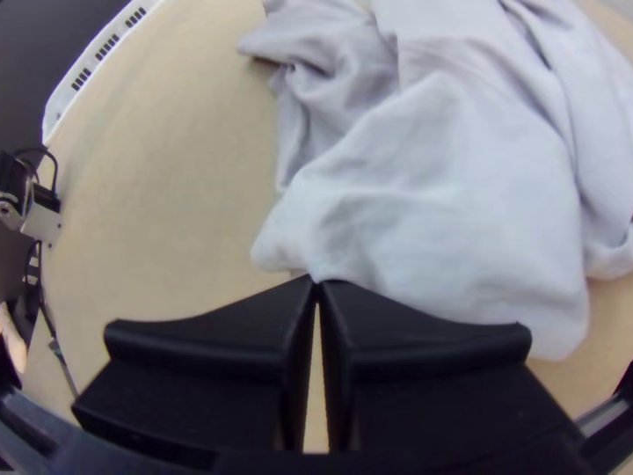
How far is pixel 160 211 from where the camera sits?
9.90 inches

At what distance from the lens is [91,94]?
423mm

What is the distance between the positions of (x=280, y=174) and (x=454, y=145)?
4.36 inches

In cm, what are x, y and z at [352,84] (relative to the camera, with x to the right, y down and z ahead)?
(2.2, -9.4, 16.8)

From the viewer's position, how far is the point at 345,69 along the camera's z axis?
0.172m

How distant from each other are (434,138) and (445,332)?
0.373 feet

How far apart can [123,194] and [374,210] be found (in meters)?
0.283

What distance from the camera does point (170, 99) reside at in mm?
299

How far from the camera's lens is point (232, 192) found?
22.8cm

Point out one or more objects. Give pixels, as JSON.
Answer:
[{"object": "grey cloth", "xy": [442, 193]}]

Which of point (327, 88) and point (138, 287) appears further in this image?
point (138, 287)

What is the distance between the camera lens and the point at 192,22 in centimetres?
35.6

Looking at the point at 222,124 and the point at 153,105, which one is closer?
the point at 222,124

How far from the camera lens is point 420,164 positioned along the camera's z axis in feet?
0.442

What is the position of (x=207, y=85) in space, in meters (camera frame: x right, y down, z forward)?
(-0.120, -0.161, 0.282)

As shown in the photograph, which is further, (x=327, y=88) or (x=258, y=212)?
(x=258, y=212)

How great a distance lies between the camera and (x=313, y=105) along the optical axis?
0.181 metres

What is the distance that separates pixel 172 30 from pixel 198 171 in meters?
0.336
